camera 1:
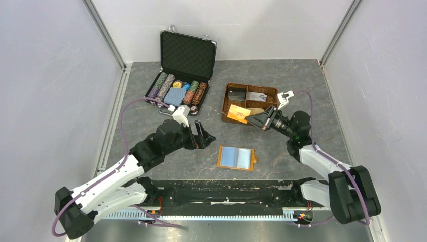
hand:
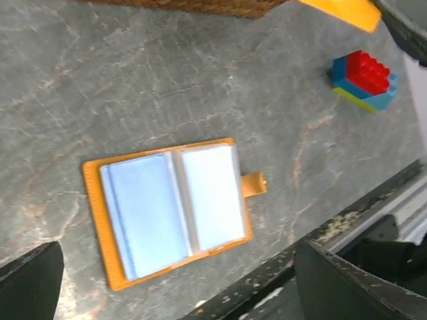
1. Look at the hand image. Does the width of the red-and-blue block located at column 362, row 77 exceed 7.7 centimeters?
nope
